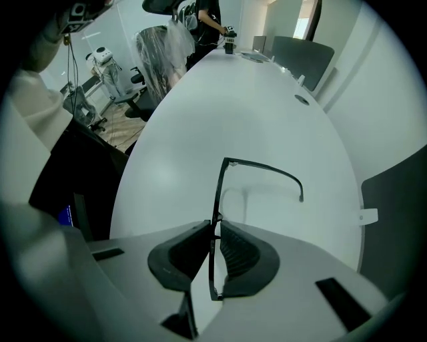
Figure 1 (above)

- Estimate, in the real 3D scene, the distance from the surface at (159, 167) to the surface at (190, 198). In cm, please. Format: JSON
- {"value_cm": 7.8}
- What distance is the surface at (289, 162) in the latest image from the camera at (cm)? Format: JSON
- {"value_cm": 16.4}
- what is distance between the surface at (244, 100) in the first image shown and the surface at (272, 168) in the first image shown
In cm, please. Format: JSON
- {"value_cm": 20.3}
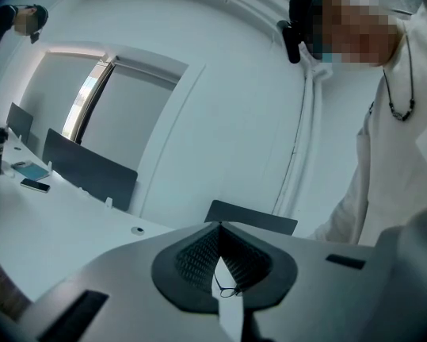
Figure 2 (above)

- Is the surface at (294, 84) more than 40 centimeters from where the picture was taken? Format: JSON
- {"value": true}
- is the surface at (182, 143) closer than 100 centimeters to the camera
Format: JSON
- {"value": true}
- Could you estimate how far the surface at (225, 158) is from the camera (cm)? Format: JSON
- {"value_cm": 80.6}
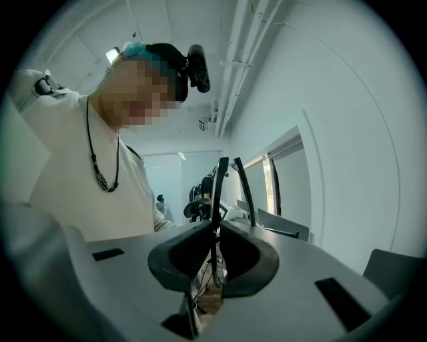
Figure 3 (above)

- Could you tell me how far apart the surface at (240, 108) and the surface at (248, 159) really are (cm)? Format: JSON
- {"value_cm": 110.4}
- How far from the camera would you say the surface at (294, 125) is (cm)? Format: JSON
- {"value_cm": 67.6}
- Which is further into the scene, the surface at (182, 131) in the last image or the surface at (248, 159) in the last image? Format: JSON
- {"value": "surface at (182, 131) in the last image"}
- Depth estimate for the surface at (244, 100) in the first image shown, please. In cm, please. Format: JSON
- {"value_cm": 23.7}
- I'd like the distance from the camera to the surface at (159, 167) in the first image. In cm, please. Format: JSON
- {"value_cm": 16.2}
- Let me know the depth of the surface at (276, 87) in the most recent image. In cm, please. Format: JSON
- {"value_cm": 78.6}
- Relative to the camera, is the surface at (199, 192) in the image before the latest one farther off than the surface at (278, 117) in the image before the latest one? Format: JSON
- {"value": false}
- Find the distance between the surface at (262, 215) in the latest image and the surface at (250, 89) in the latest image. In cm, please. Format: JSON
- {"value_cm": 192.3}
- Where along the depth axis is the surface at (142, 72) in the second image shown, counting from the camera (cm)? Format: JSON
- {"value_cm": 73.6}
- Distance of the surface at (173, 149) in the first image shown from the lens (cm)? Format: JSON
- {"value_cm": 17.5}
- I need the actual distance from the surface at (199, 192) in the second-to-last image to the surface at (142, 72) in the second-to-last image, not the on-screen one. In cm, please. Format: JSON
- {"value_cm": 108.1}
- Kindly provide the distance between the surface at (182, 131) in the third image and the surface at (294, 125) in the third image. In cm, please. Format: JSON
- {"value_cm": 269.8}
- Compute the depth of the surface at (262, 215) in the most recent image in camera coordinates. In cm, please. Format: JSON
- {"value_cm": 113.1}
